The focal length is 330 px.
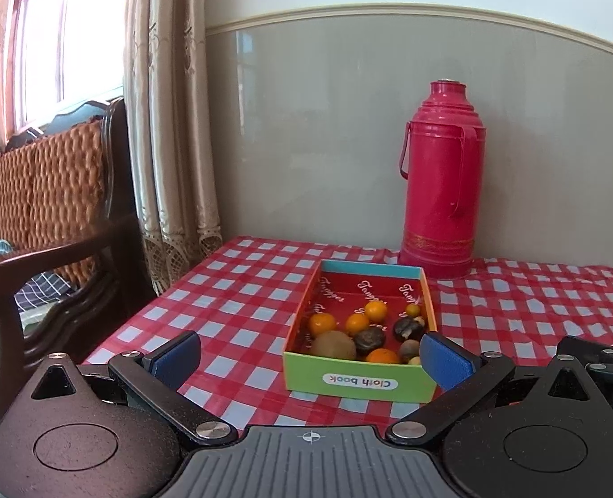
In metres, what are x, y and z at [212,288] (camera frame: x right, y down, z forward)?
(-0.163, 0.067, 0.560)

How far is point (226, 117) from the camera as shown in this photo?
750mm

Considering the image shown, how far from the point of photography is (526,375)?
0.079 metres

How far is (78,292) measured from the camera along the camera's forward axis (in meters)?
0.687

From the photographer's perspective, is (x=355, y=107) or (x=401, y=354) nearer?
(x=401, y=354)

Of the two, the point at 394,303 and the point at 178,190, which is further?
the point at 178,190

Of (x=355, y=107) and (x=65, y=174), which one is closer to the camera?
(x=355, y=107)

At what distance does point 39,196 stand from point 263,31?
0.876m

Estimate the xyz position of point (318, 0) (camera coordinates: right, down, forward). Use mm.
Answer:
(25, -553, 590)

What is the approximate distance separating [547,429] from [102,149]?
949mm

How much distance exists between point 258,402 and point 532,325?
41.2 centimetres

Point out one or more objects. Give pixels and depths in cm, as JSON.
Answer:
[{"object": "brown kiwi", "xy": [334, 345], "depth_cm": 35.7}, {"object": "shallow cardboard box", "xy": [359, 380], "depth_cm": 31.4}, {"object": "tall pink thermos", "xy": [441, 177], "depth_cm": 51.2}, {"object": "wooden chair", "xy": [44, 222], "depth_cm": 83.3}]

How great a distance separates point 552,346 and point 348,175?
529mm

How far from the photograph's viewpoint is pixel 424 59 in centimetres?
57.7

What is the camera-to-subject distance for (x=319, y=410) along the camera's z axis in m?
0.317

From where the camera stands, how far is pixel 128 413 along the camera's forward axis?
6.0cm

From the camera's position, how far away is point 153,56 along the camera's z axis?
58.5 centimetres

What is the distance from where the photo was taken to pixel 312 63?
650 millimetres
